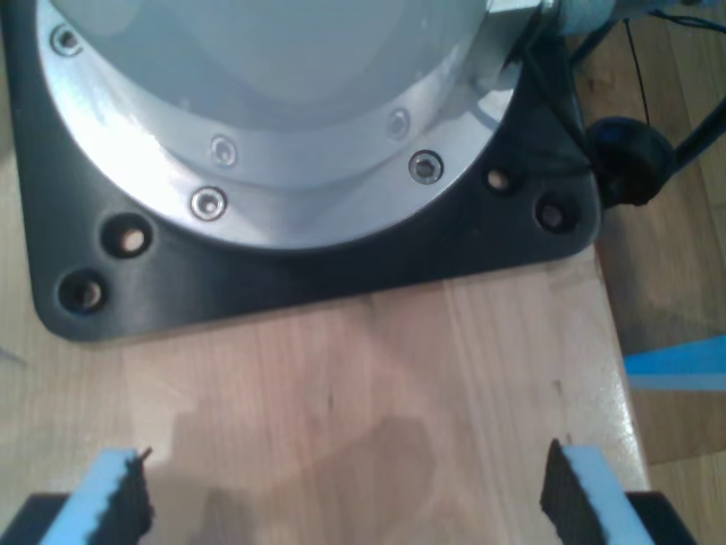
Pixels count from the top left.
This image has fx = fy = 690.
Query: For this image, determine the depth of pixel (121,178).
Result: about 6.6 in
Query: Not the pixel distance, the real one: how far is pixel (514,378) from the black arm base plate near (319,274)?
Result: about 2.3 in
